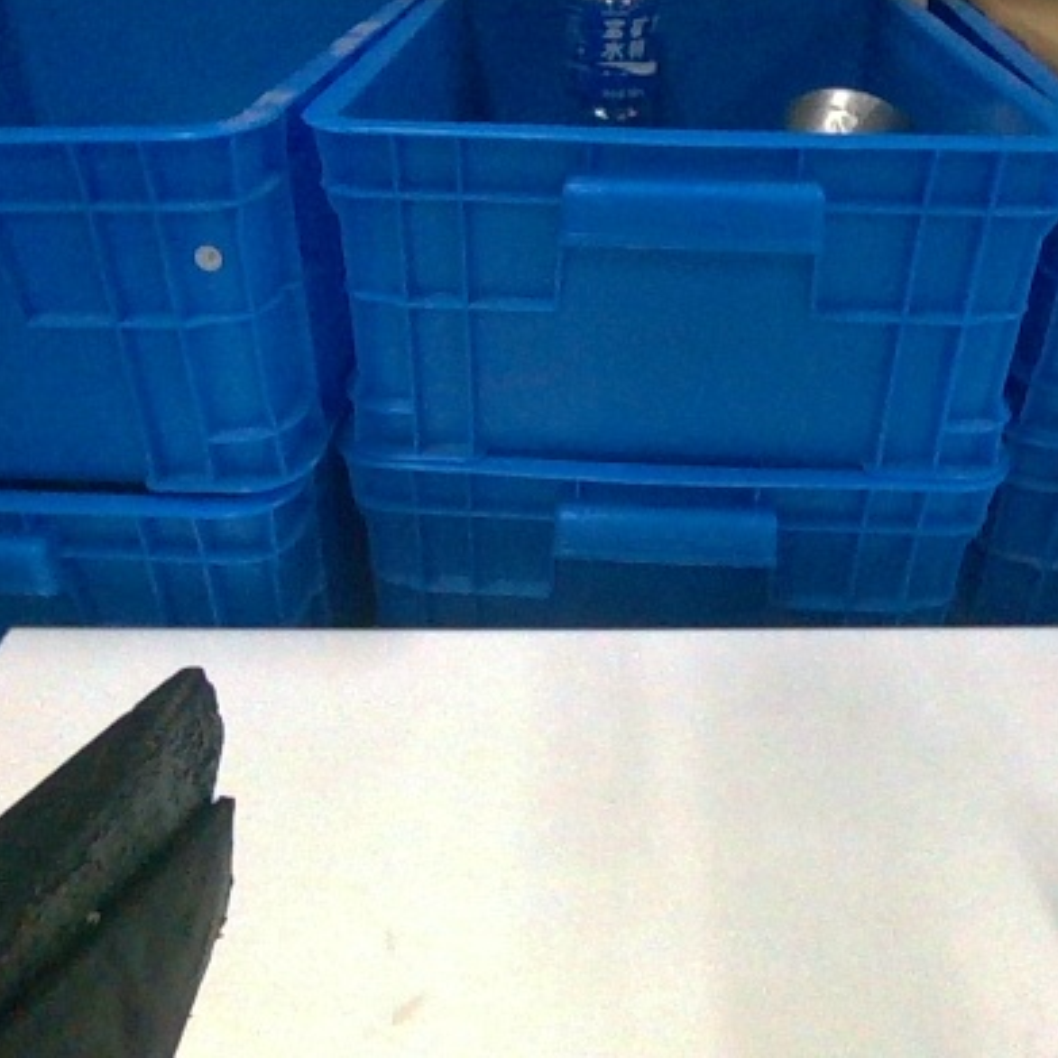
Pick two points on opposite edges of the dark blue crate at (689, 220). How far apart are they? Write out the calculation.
Real size ≈ 29.0 cm
Edge pixels: (342, 220), (1053, 220)
Size in pixels = 1053 - 342 = 711 px
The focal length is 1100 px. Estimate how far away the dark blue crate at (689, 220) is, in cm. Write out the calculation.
Distance from the camera = focal length × real size / size in pixels = 1100 × 29.0 / 711 = 44.9 cm
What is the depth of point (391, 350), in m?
0.483
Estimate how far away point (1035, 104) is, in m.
0.470
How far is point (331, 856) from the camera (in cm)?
38.5
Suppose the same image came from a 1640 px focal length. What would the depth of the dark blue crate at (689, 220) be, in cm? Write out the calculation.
Distance from the camera = focal length × real size / size in pixels = 1640 × 29.0 / 711 = 66.9 cm
